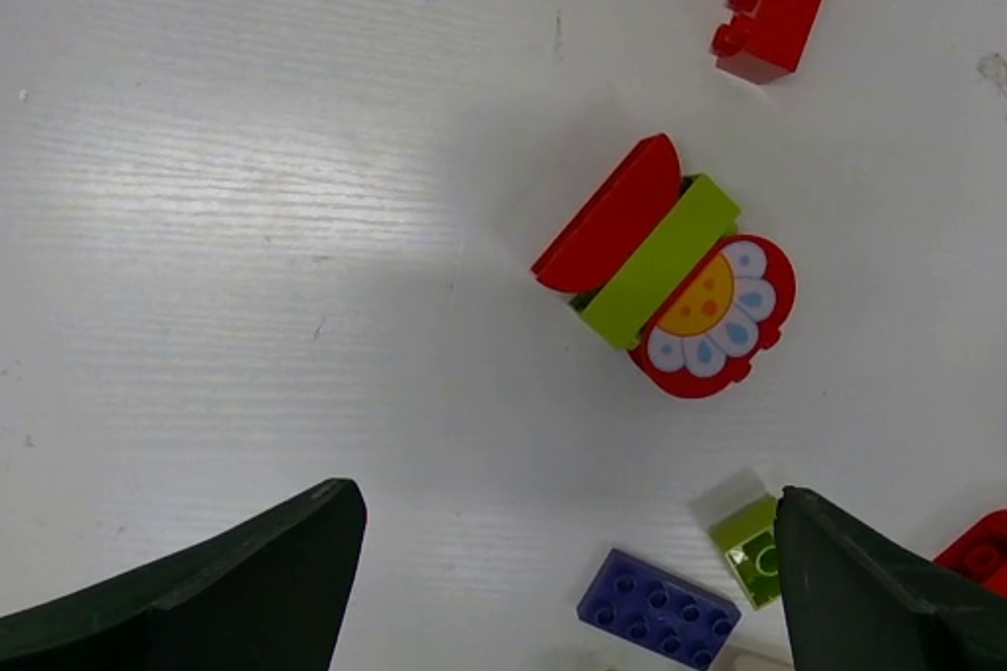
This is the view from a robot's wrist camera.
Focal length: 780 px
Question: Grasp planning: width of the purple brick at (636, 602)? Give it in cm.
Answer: 3.3 centimetres

